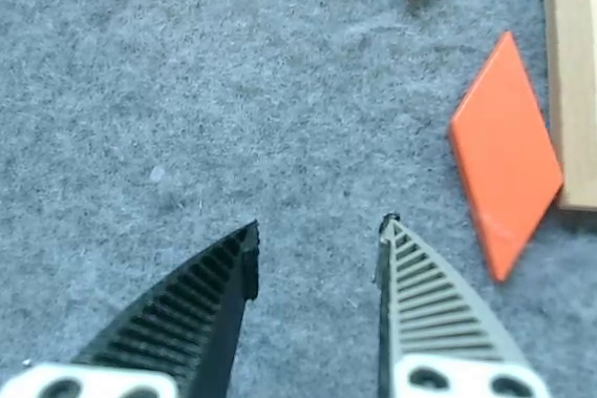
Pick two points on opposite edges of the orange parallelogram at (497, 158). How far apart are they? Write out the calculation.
Actual size ≈ 2.6 cm
Endpoints: (460, 170), (551, 142)
Size in pixels = √((551 − 460)² + (170 − 142)²) = 95 px
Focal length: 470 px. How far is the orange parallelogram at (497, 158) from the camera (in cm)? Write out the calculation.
Distance = focal length × actual size / size in pixels = 470 × 2.6 / 95 = 12.9 cm
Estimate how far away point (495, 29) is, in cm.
15.2
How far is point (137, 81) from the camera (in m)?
0.170
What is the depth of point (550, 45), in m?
0.142
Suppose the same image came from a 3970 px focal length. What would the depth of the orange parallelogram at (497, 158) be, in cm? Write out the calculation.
Distance = focal length × actual size / size in pixels = 3970 × 2.6 / 95 = 108.7 cm
